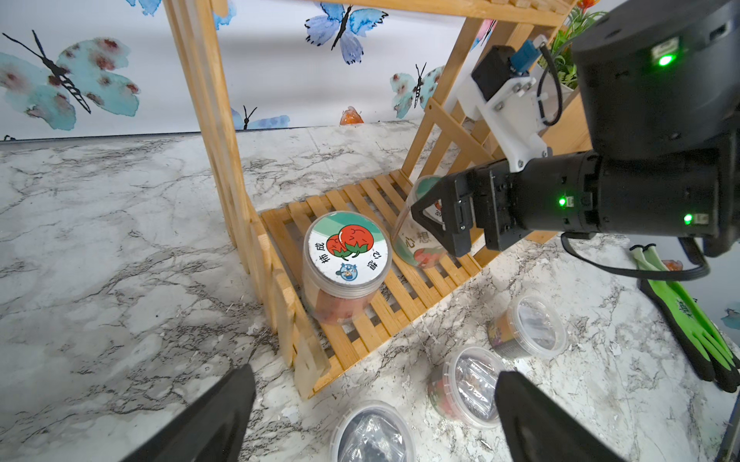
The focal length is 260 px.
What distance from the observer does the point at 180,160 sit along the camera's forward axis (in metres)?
0.37

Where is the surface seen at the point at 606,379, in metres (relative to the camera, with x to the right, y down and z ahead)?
(0.334, 0.193, 0.370)

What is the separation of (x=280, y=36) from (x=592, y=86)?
0.41 metres

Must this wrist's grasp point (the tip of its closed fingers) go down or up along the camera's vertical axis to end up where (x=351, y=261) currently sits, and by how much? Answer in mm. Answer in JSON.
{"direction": "up", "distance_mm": 28}

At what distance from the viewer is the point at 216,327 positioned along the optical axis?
0.27 meters

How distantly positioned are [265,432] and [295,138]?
1.307ft

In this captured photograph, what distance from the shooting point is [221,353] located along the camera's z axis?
0.851 ft

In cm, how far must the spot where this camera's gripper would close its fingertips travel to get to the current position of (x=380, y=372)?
21.8

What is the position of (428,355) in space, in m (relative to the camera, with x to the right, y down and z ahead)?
(0.067, 0.138, 0.317)

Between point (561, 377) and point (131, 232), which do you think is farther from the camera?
point (561, 377)

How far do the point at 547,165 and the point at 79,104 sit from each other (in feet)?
1.75

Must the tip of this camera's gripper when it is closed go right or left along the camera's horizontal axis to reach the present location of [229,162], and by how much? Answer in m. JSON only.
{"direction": "left", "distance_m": 0.080}

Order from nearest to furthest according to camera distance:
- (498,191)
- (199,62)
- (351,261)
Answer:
(199,62), (498,191), (351,261)

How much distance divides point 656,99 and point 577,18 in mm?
444

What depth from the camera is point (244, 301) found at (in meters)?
0.29

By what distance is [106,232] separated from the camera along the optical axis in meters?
0.29

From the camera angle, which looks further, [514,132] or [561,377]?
[561,377]

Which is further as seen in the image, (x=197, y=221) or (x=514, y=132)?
(x=197, y=221)

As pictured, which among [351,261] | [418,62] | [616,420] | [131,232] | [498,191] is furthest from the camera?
[418,62]

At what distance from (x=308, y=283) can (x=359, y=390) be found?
126mm

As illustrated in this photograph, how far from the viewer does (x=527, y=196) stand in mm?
189

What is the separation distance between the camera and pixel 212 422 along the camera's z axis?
0.251 ft

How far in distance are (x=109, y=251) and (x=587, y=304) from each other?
676mm

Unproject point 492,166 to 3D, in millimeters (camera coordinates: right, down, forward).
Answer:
(90, -49, 197)

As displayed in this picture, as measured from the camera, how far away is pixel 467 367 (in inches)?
10.23

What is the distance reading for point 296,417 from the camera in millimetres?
249

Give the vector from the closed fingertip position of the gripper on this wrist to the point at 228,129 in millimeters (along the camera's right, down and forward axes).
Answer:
(-71, -98, 31)
